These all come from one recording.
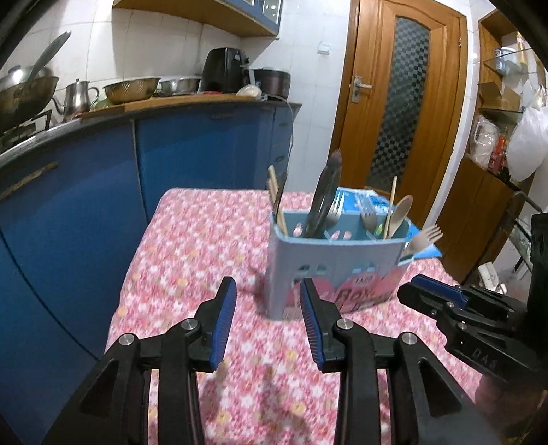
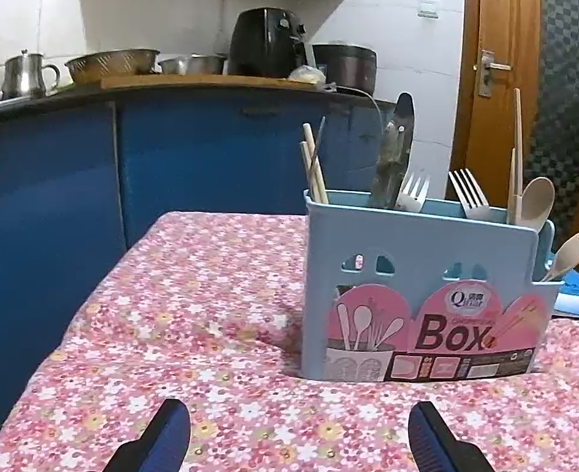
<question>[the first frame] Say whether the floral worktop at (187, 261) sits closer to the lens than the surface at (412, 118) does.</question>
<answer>yep</answer>
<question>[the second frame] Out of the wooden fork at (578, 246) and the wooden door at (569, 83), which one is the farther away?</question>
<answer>the wooden door</answer>
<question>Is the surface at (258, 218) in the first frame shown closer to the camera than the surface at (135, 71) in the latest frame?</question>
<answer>yep</answer>
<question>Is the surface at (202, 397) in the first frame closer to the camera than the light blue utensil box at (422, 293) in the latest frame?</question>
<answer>yep</answer>
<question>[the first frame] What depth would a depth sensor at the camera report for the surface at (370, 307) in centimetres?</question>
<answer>26.2 cm</answer>
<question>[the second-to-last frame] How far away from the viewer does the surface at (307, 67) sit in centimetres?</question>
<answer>121.8 cm</answer>
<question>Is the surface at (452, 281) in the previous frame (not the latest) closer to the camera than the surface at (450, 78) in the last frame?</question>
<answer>yep</answer>
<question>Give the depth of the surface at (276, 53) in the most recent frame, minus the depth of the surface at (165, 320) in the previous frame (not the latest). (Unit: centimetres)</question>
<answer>89.9 cm</answer>
